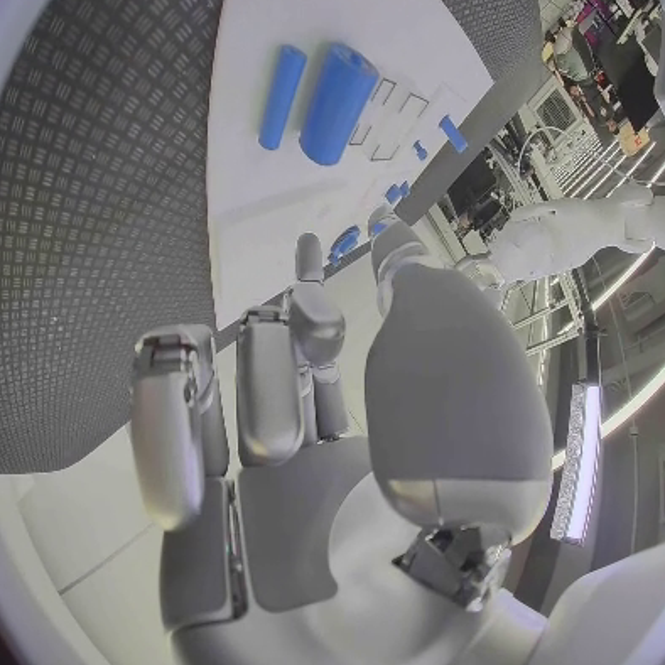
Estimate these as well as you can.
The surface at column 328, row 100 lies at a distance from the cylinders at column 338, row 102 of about 6mm.
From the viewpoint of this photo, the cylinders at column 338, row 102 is 104mm away.
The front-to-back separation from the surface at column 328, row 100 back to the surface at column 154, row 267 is 43mm.
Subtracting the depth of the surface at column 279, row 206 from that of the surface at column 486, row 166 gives 1047mm.
